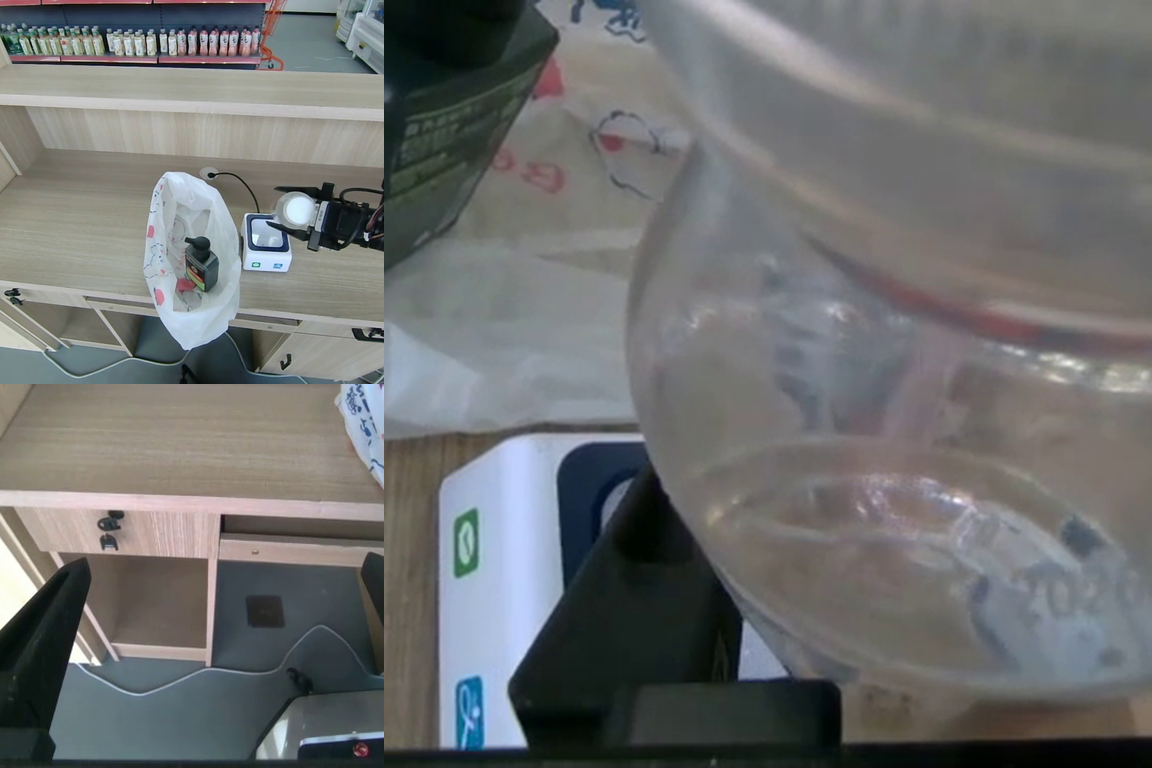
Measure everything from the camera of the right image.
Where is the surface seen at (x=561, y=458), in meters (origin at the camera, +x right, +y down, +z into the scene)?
(-0.057, 0.021, 0.205)

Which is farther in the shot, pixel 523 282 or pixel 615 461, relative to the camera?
pixel 523 282

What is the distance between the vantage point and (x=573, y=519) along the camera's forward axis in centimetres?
19.9

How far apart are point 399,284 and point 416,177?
62 mm

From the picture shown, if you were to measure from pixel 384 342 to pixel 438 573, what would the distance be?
0.070m

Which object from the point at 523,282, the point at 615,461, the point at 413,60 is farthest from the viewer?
the point at 523,282

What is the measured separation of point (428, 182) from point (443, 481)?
0.089 metres

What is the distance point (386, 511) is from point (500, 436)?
0.123 feet

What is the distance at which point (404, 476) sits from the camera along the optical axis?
231mm

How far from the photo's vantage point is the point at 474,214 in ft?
0.914

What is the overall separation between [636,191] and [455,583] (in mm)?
180

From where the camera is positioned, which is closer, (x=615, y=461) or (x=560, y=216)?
(x=615, y=461)

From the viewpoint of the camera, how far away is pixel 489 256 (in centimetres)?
27.5

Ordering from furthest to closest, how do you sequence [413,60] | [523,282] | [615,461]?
[523,282]
[615,461]
[413,60]

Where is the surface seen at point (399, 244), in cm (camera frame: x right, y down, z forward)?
(-11.6, -4.5, 23.9)

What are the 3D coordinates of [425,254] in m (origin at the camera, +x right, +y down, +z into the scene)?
(-0.119, -0.046, 0.263)

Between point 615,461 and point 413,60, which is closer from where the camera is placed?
point 413,60

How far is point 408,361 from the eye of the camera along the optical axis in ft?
0.671

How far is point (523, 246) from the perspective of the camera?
28.5 cm

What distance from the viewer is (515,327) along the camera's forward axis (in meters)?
0.262

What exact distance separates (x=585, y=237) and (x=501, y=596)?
0.158 m

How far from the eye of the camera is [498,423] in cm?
22.2

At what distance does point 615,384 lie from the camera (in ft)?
0.758
